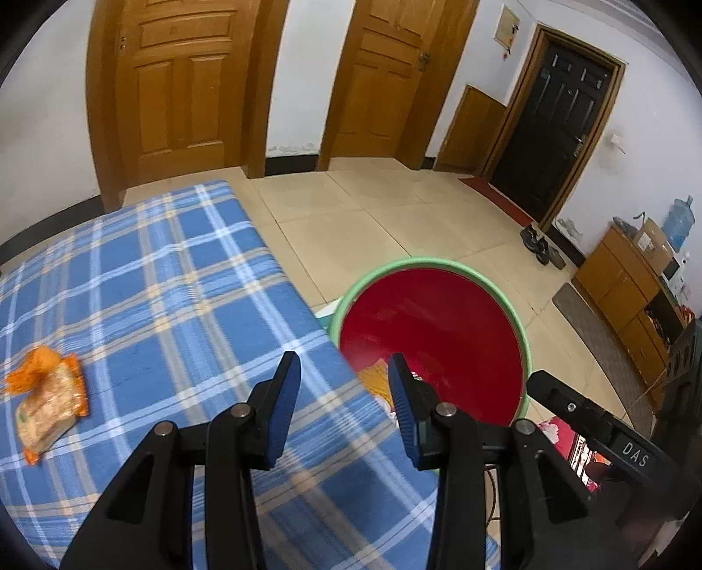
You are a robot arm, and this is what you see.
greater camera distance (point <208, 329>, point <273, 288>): point <273, 288>
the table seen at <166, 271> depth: 21.1 centimetres
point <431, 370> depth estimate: 46.1 centimetres
